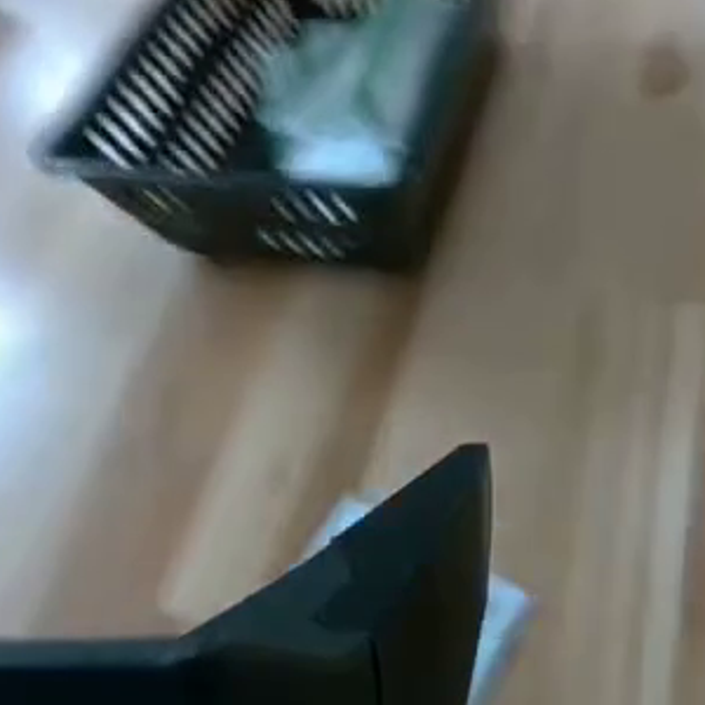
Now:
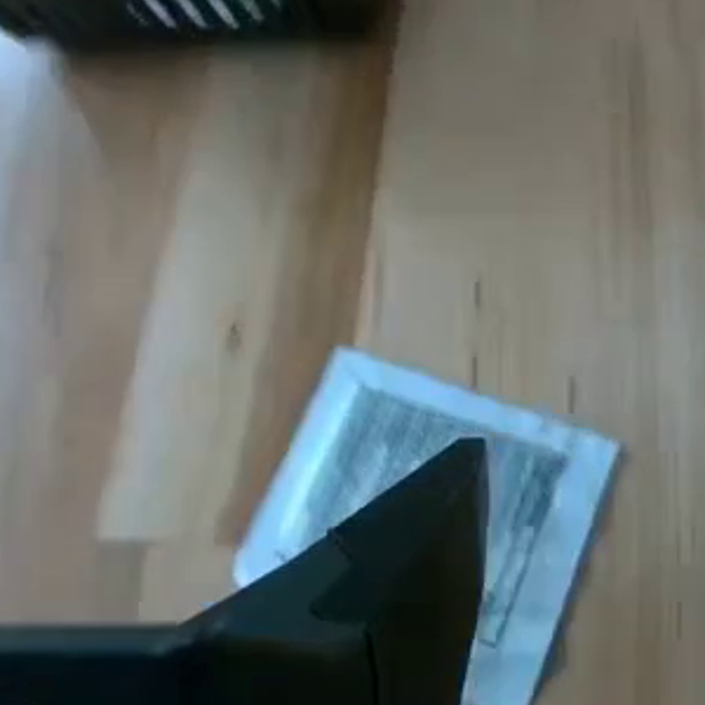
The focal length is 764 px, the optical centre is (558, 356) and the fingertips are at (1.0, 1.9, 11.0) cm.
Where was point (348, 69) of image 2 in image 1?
[393, 295]
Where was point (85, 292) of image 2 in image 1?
[181, 434]
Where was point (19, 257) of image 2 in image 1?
[142, 404]
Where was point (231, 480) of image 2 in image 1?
[257, 576]
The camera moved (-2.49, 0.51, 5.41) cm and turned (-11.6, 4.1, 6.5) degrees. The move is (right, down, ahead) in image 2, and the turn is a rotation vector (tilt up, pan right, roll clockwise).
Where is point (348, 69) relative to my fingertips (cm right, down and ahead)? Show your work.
Match in image 1: (393, 295)
Lens distortion: small
Without the rotation = (393, 295) rotated by (11.6, -4.1, -6.5) degrees = (312, 156)
Disparity in y = 156 − 69 = 87 px
Pixels from centre = 156 − 356 = -200 px
Depth = (focal length × move down − pixels from centre × move ahead) ÷ disparity = (764 × 0.51 − (-200) × 5.41) ÷ 87 = (389.64 − (-1082)) ÷ 87 = 1471.64 ÷ 87 = 16.9 cm
Right of the camera = (x − centre x) × depth ÷ focal length = (348 − 558) × 16.9 ÷ 764 = -4.6 cm
Down from the camera = (y − centre y) × depth ÷ focal length = (69 − 356) × 16.9 ÷ 764 = -6.3 cm
From the fingertips = (right, down, depth) − fingertips = (-4.6, -6.3, 16.9) − (1.0, 1.9, 11.0) = (-5.6, -8.2, 5.9) cm
Between the fingers? no
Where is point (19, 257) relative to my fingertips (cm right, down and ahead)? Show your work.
Match in image 1: (142, 404)
Lens distortion: small
Without the rotation = (142, 404) rotated by (11.6, -4.1, -6.5) degrees = (67, 300)
Disparity in x = 67 − 19 = 48 px
Pixels from centre = 67 − 558 = -491 px
Depth = (focal length × move right − pixels from centre × move ahead) ÷ disparity = (764 × (-2.49) − (-491) × 5.41) ÷ 48 = (-1902.36 − (-2656.31)) ÷ 48 = 753.95 ÷ 48 = 15.7 cm
Right of the camera ≈ -11.2 cm
Down from the camera ≈ -2.1 cm
From the fingertips = (right, down, depth) − fingertips = (-11.2, -2.1, 15.7) − (1.0, 1.9, 11.0) = (-12.2, -4.0, 4.7) cm
Between the fingers? no
